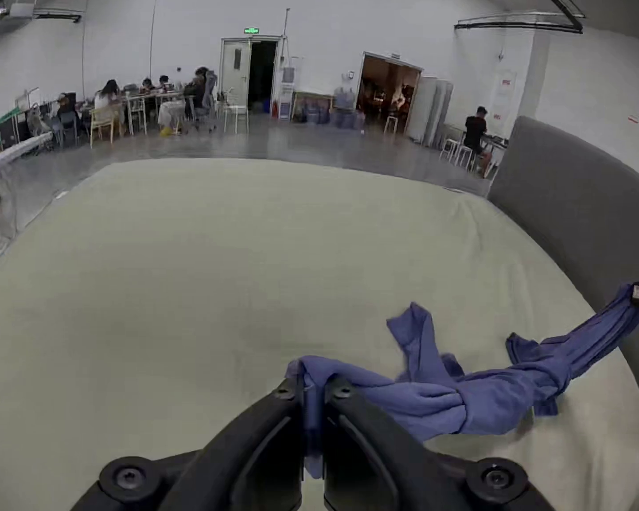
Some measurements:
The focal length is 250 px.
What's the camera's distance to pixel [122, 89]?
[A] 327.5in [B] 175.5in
[B]
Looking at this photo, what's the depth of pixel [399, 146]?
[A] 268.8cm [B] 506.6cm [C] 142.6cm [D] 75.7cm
[B]
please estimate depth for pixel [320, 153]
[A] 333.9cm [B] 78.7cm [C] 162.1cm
[A]
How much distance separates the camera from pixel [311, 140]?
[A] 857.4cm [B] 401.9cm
[B]
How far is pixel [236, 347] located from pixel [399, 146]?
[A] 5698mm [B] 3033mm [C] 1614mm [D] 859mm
[A]
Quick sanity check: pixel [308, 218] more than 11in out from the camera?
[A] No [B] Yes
[B]
